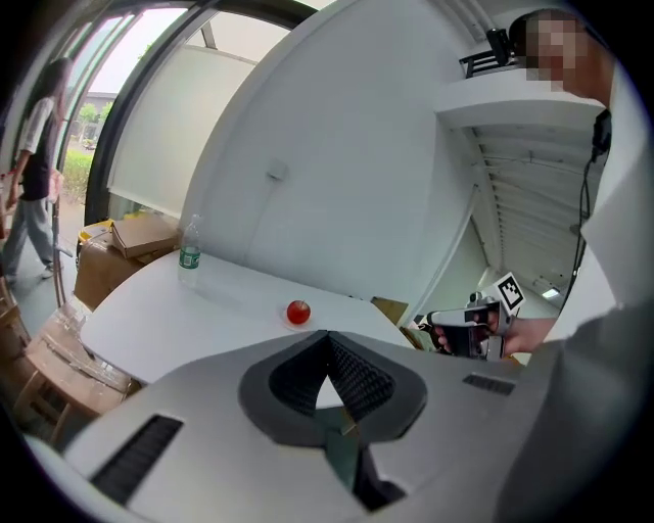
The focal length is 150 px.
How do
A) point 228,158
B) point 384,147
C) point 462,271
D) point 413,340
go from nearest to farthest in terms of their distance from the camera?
point 228,158 → point 384,147 → point 413,340 → point 462,271

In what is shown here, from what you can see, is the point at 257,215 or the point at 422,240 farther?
the point at 422,240

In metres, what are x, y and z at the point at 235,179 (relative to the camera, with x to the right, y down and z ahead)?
(-0.420, -0.374, 0.601)

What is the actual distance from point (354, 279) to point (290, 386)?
106.6 centimetres

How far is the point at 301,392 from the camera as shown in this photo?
0.070m

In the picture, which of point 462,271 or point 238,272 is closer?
point 238,272

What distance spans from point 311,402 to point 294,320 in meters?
0.420

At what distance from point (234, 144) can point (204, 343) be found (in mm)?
776

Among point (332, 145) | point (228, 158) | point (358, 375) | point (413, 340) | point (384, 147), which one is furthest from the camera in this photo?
point (413, 340)

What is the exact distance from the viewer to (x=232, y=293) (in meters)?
0.481

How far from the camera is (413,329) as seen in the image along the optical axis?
4.712ft

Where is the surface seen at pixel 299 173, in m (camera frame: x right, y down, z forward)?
(-0.135, -0.440, 0.709)

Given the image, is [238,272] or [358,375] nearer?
[358,375]

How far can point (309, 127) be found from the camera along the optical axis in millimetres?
630

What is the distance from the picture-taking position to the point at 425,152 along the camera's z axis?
952 millimetres

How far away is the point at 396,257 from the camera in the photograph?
1.214 meters

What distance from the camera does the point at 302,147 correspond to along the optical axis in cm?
66.3

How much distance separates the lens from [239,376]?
4.7 cm

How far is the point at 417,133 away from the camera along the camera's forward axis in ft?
2.831

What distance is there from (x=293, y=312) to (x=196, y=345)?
0.941 feet

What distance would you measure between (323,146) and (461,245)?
9.326ft

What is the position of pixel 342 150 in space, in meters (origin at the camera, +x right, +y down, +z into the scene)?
(0.088, -0.604, 0.741)

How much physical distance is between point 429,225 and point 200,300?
1651 mm
